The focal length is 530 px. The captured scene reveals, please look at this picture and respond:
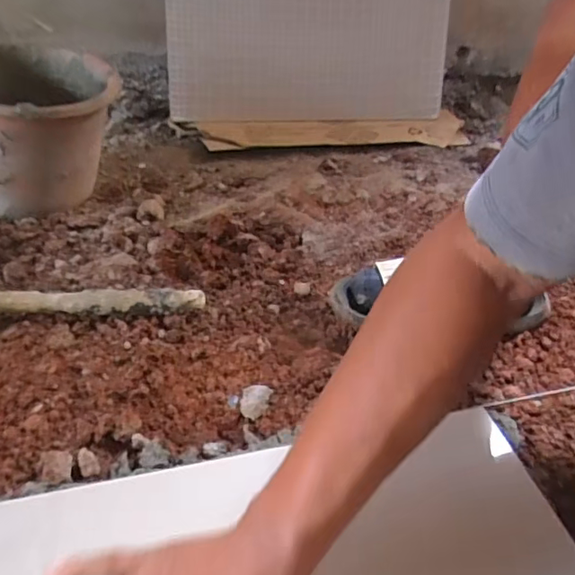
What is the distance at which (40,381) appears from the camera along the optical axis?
528 mm

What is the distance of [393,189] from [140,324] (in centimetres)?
50.8

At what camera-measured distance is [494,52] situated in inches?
50.28

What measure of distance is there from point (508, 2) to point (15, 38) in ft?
3.655

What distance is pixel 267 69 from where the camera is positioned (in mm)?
1018

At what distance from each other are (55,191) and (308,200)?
379 millimetres

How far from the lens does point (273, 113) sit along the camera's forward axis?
107.1 centimetres

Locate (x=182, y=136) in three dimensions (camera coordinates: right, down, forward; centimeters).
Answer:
(-20.4, -29.5, 100.9)

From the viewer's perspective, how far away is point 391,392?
30.4cm

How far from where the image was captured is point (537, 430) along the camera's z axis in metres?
0.543

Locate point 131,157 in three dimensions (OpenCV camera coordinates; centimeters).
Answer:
(-28.2, -23.6, 94.4)

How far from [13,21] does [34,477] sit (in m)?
0.904

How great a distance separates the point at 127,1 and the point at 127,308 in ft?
2.553

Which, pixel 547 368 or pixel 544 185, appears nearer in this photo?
pixel 544 185

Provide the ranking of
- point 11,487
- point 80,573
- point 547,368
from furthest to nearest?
point 547,368
point 11,487
point 80,573

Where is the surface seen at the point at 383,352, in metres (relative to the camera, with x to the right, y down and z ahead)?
(0.055, 0.036, 0.311)

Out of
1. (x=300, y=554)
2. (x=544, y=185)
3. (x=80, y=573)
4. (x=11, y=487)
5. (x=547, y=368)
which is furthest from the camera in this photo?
(x=547, y=368)

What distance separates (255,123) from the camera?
1.042m

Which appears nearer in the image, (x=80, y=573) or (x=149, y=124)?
(x=80, y=573)

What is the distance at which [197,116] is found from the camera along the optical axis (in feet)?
3.435

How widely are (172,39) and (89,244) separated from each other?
473 mm

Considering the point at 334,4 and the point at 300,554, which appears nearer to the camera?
the point at 300,554

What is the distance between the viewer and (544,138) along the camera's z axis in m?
0.258
